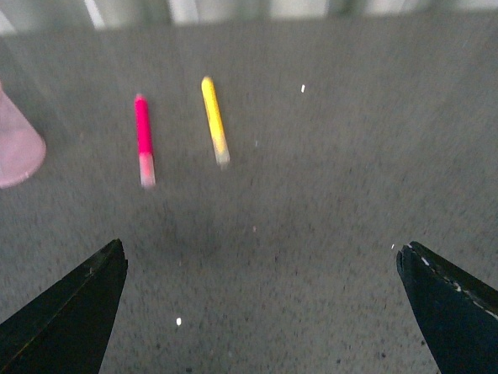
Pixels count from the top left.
**From the wrist camera view, how far is the pink pen at (x=141, y=106) from the fingertips, in m? Format: JSON**
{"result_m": 0.360}

**What's the approach distance from the fingertips to the cup at (x=2, y=148), in m? Format: JSON**
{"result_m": 0.232}

**The cup at (x=2, y=148) is on the left or the right of the end effector? Format: JSON**
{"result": "left"}

